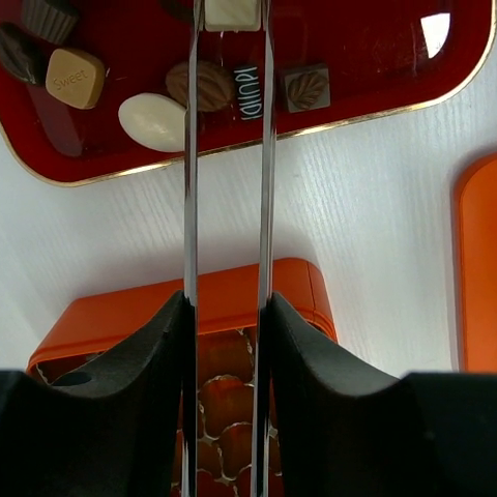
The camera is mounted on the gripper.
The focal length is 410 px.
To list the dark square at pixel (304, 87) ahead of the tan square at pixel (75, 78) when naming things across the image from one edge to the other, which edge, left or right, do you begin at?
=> right
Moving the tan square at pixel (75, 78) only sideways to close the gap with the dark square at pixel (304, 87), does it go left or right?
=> right
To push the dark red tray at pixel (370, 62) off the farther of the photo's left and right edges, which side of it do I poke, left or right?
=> right
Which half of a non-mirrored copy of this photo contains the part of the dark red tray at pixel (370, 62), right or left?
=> right
